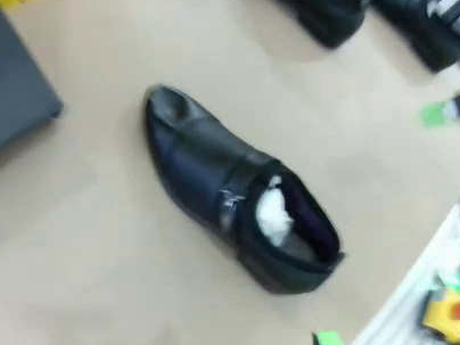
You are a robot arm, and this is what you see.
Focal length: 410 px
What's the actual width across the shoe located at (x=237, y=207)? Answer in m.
About 0.097 metres.

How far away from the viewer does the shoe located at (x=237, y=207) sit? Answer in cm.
About 37.6 centimetres.

